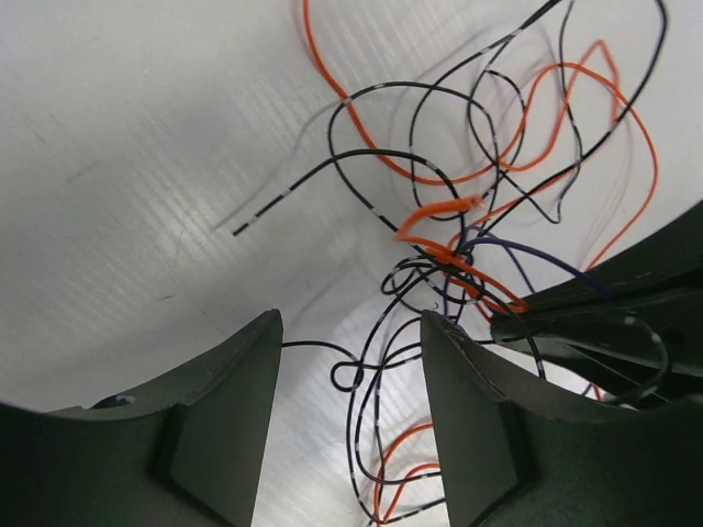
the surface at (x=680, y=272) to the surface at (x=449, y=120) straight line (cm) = 10.9
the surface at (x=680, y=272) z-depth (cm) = 10.7
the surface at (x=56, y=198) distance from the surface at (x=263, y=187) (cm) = 6.0
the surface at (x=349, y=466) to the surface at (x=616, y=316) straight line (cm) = 12.0
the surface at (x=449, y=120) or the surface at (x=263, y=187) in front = surface at (x=263, y=187)
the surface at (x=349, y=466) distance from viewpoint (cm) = 18.1
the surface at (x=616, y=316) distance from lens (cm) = 12.1
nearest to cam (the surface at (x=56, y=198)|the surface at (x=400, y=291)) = surface at (x=56, y=198)
